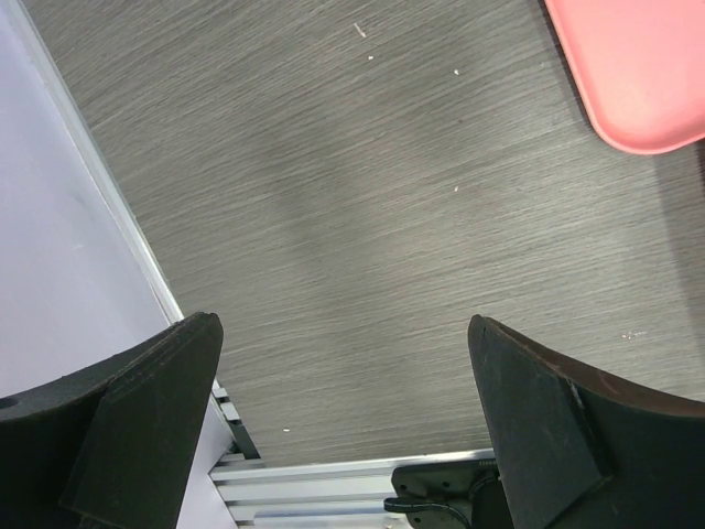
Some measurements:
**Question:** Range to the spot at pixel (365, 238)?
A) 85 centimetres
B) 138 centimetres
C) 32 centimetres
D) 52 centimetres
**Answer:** C

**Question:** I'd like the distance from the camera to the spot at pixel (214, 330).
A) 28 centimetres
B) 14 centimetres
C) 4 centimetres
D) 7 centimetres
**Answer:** B

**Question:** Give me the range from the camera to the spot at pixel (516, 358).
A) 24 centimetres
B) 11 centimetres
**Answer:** B

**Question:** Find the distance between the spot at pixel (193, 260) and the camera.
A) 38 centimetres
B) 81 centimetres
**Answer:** A

